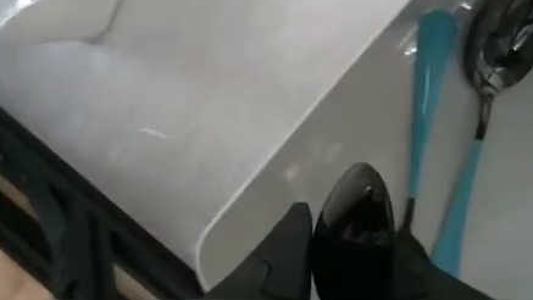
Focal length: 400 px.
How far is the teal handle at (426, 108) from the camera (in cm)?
21.4
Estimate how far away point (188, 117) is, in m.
0.244
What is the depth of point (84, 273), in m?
0.214
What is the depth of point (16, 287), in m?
0.292
